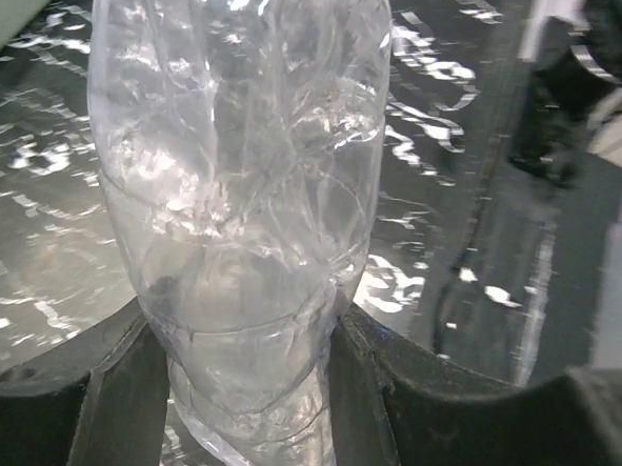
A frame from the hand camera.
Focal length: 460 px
Is the surface at [57, 8] farther from the camera than the surface at [300, 58], or is it the other way around? the surface at [57, 8]
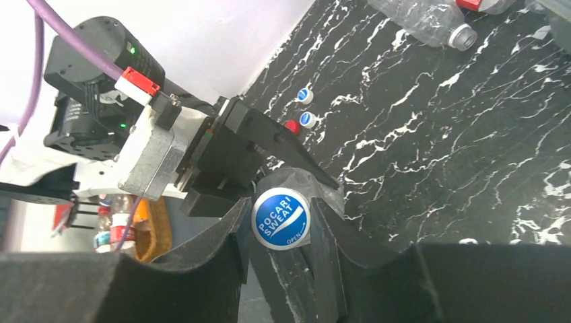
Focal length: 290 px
Is the surface at [177, 66] farther from the camera than the surface at [116, 25], or is it the other way around? the surface at [177, 66]
